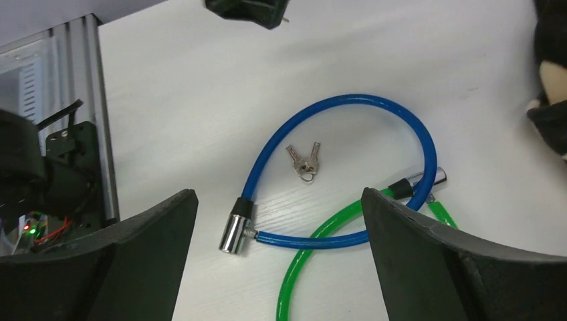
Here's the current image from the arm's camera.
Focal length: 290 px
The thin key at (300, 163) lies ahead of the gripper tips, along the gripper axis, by 13.1 cm.
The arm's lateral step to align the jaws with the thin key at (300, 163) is 2.3 cm to the right.
